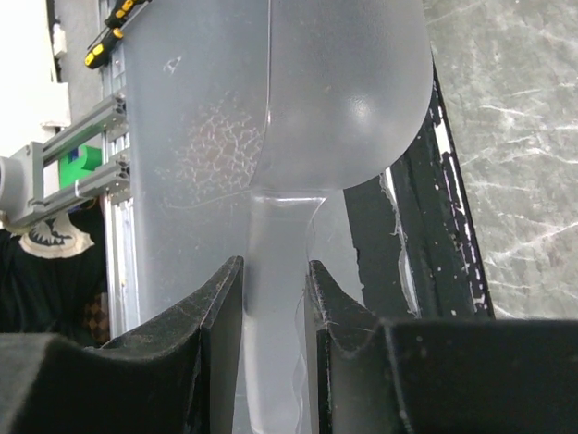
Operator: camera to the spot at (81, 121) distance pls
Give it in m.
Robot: 0.740 m.
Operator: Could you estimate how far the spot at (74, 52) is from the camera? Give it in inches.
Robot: 95.7 in.
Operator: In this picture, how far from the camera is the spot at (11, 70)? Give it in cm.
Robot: 219.9 cm.
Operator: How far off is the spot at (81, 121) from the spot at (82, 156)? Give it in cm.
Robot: 6.4 cm.
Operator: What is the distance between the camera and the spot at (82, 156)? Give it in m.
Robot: 0.744 m.
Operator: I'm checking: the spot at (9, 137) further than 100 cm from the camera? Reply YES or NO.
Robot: YES.
